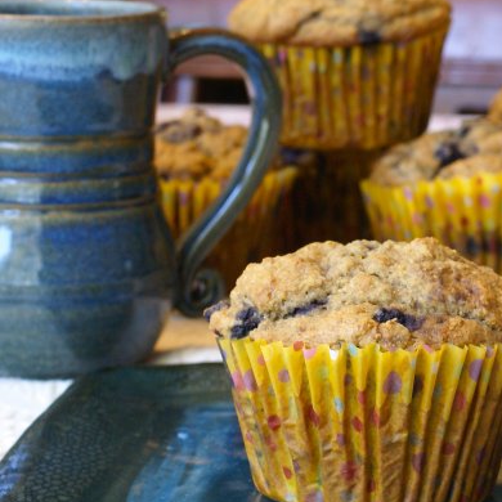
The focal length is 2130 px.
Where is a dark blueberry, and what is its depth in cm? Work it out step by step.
Pixel: (398, 317)
Edges: (373, 313), (421, 323)
Size in the image = sqrt((421 - 373)^2 + (323 - 313)^2) = 49 px
True size ≈ 1.1 cm
Distance from the camera = focal length * true size / size in the image = 2130 * 1.1 / 49 = 47.8 cm
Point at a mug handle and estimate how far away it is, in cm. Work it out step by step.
Pixel: (241, 178)
Edges: (200, 314), (241, 41)
Size in the image = sqrt((241 - 200)^2 + (314 - 41)^2) = 276 px
True size ≈ 7.8 cm
Distance from the camera = focal length * true size / size in the image = 2130 * 7.8 / 276 = 60.2 cm
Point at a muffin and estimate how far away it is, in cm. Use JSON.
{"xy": [373, 375], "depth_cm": 47.3}
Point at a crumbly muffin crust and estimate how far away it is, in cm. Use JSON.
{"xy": [371, 297], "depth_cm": 48.6}
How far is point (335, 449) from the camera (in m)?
0.482
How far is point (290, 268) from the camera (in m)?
0.501
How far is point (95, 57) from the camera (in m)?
0.550
